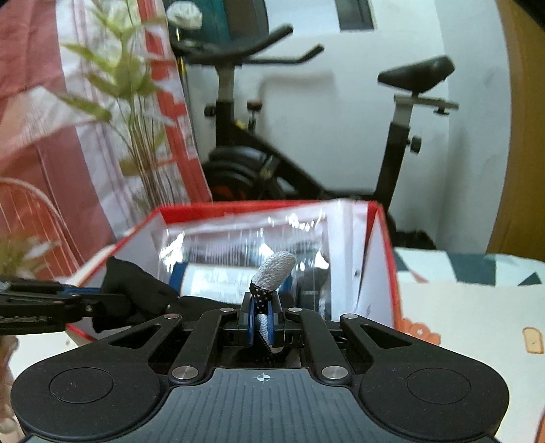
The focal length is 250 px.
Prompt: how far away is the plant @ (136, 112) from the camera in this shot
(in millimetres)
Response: About 577 mm.

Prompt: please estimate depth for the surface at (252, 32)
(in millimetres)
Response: I'd estimate 948 mm.

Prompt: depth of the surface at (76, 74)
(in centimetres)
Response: Close to 38.3 cm.

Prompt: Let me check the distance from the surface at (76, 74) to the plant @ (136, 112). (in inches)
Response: Around 8.6 in.

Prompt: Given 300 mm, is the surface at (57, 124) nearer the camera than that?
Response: No

